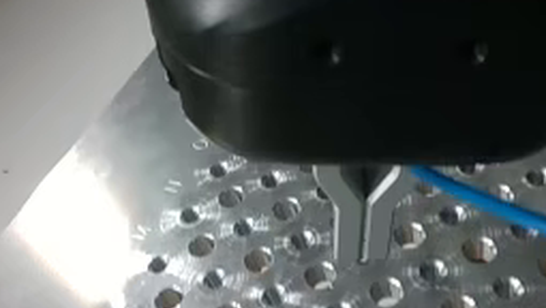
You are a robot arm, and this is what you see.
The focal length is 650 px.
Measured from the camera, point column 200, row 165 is 23 centimetres away.
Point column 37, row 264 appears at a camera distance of 21 centimetres.
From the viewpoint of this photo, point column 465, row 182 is 19 centimetres away.
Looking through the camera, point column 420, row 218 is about 19 centimetres away.
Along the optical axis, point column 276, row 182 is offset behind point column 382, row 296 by 4 centimetres.
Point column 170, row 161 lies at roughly 23 centimetres from the camera.
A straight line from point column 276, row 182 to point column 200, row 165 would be 3 centimetres long.
